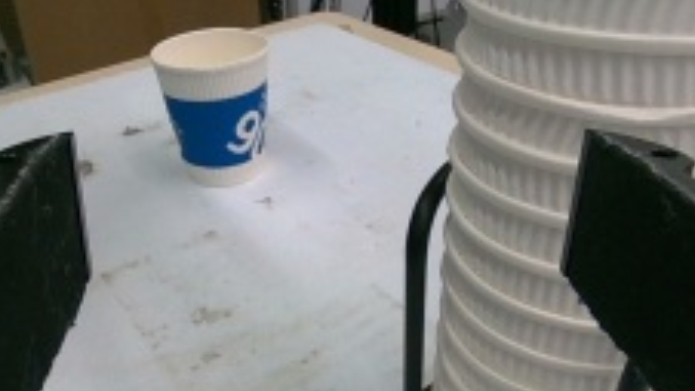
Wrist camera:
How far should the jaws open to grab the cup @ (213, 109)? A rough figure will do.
About 7 centimetres, judging by the image.
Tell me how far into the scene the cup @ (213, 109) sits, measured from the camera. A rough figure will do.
About 44 centimetres from the camera.
